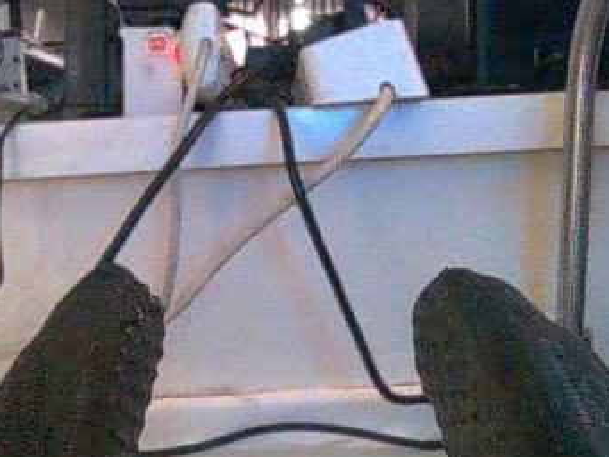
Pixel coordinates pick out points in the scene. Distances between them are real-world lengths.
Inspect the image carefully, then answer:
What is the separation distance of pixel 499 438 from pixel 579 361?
12 mm

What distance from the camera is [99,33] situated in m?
0.51

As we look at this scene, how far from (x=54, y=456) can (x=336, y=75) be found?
1.304ft

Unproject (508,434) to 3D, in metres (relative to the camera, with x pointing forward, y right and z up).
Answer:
(0.076, 0.021, -0.021)

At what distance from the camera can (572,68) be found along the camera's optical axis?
44.0 cm

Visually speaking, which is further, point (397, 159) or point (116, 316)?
point (397, 159)

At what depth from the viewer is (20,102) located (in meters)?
0.46

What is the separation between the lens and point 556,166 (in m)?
0.51

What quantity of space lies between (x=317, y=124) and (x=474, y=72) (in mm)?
186

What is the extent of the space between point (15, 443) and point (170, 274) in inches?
15.96

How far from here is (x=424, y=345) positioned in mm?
106

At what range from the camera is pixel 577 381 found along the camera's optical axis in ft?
0.24

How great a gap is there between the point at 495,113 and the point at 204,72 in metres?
0.19

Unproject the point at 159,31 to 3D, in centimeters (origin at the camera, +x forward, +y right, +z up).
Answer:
(50.8, -10.2, 13.9)

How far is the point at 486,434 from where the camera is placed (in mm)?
81

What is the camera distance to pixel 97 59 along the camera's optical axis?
1.671 feet

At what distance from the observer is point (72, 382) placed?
0.07 metres

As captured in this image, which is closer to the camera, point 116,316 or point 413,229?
point 116,316

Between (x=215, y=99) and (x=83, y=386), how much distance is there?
40.0cm

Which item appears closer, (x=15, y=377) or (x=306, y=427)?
(x=15, y=377)

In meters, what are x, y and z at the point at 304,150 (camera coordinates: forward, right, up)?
(0.455, -0.001, 0.048)
